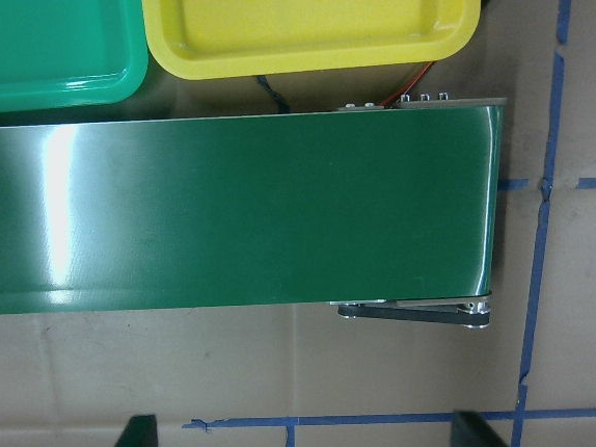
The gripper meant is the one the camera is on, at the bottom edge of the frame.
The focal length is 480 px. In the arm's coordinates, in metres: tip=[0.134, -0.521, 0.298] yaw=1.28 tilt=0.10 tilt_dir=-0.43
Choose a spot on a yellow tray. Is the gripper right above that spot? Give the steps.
Yellow tray: at (202, 38)
Where the gripper would land: (285, 268)
Error right in the image: about -0.067 m
Error up in the image: about 0.186 m
Image right, in the arm's axes = (cos(yaw), sin(yaw)) = (cos(1.28), sin(1.28)) = (0.287, 0.958)
Image up, in the arm's axes = (-sin(yaw), cos(yaw)) = (-0.958, 0.287)
Move = error right * image right + error up * image up = -0.067 * (0.287, 0.958) + 0.186 * (-0.958, 0.287) = (-0.197, -0.011) m
New position = tip + move = (0.134, -0.521) + (-0.197, -0.011) = (-0.063, -0.532) m
Length of the move = sqrt((-0.197)^2 + (-0.011)^2) = 0.197 m
Lined up (within 0.02 m)? 0.197 >= 0.02, so no
